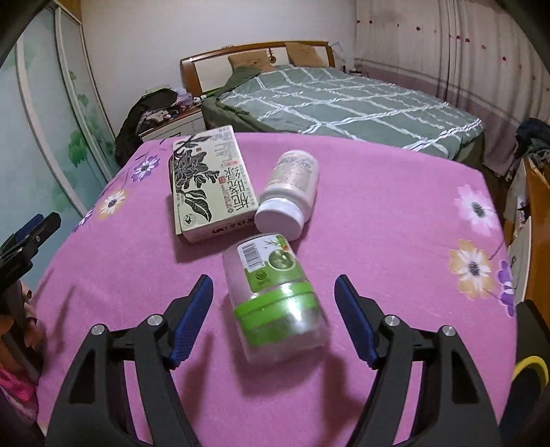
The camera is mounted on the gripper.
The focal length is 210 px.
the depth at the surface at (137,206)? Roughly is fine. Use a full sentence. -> The range from the camera to the surface at (137,206) is 25 cm.
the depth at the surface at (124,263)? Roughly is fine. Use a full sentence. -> The range from the camera to the surface at (124,263) is 19 cm.
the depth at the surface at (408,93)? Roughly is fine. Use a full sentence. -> The range from the camera to the surface at (408,93) is 132 cm.
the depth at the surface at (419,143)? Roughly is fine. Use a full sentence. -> The range from the camera to the surface at (419,143) is 61 cm.
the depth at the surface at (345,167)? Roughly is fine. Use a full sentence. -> The range from the camera to the surface at (345,167) is 23 cm.
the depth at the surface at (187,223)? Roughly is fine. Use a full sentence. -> The range from the camera to the surface at (187,223) is 17 cm.
